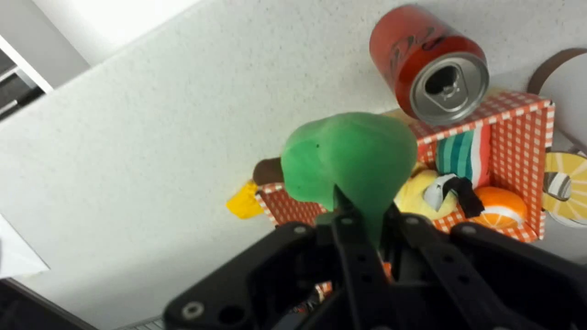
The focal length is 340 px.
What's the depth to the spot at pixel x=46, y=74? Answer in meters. 0.409 meters
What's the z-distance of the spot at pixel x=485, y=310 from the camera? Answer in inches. 3.0 inches
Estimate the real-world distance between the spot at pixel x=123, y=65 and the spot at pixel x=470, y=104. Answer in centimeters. 32.0 centimeters
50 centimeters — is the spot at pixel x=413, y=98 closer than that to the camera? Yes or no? yes
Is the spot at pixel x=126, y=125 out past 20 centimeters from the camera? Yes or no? yes
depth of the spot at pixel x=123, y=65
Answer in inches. 13.4 inches
